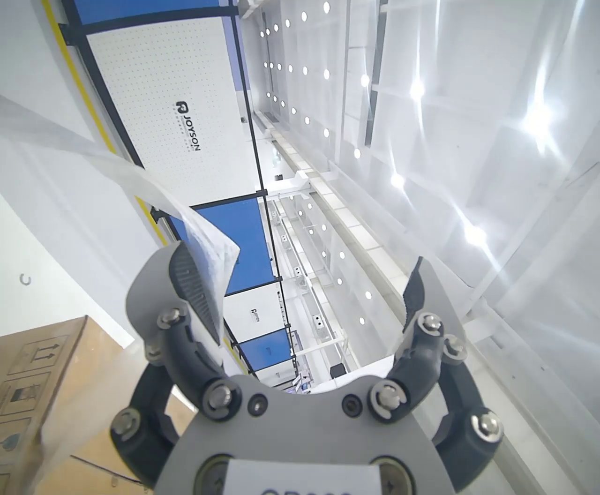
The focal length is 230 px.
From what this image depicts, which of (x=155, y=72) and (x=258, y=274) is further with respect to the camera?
(x=258, y=274)

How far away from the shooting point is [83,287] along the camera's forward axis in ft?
3.71

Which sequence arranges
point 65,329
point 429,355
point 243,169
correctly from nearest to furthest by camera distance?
point 429,355
point 65,329
point 243,169

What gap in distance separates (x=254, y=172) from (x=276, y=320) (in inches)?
103.95

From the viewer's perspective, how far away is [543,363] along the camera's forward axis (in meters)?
3.59

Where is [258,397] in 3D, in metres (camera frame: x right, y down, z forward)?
(-0.014, 0.043, 0.063)

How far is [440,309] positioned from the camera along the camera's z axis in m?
0.09

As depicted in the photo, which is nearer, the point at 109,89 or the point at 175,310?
the point at 175,310

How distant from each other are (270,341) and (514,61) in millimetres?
6277

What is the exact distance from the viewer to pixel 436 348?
7.4 centimetres

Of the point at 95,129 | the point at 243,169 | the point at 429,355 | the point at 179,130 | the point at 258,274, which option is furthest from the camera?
the point at 258,274

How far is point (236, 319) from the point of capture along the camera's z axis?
11.803 ft

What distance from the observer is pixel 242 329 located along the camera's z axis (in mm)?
3791

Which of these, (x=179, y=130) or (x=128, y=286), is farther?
(x=179, y=130)

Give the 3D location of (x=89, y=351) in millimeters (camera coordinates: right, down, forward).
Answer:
(-203, 97, 196)

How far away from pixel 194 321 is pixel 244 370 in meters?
4.94

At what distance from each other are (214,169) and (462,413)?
7.916ft

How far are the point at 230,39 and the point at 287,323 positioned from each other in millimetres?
3871

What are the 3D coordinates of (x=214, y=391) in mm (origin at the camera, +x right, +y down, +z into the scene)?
(-25, 40, 60)

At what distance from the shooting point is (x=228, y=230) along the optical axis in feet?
8.54

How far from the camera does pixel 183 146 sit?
6.348ft

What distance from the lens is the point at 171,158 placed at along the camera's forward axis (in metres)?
1.96

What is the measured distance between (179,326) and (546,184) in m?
5.01
